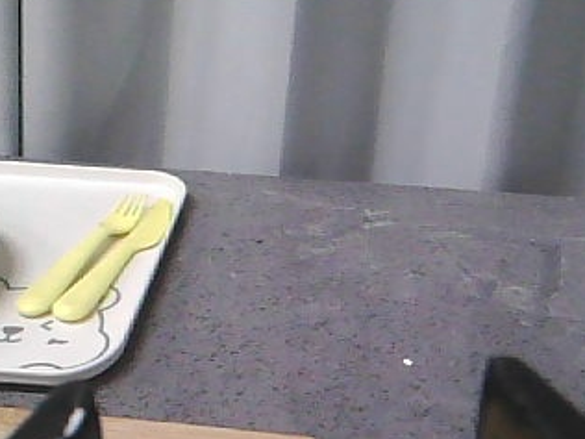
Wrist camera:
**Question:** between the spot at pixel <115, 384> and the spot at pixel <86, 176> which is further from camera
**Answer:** The spot at pixel <86, 176>

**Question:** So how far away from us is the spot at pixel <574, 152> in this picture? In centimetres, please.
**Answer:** 74.5cm

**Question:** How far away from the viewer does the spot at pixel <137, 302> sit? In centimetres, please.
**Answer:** 53.7cm

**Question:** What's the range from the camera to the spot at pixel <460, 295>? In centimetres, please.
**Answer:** 58.4cm

